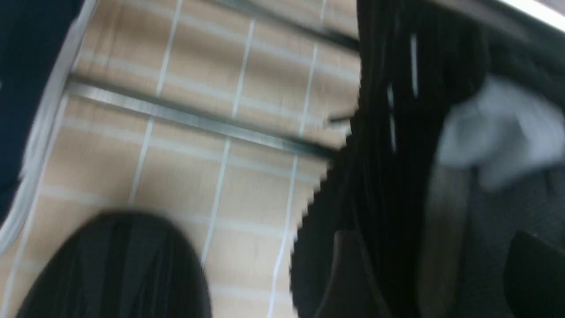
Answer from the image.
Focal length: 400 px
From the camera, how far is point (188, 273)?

20.4 centimetres

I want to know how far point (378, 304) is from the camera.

8.2 centimetres

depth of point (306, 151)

27.4 centimetres

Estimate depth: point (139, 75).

24.1 centimetres

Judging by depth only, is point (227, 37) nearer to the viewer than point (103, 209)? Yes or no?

no

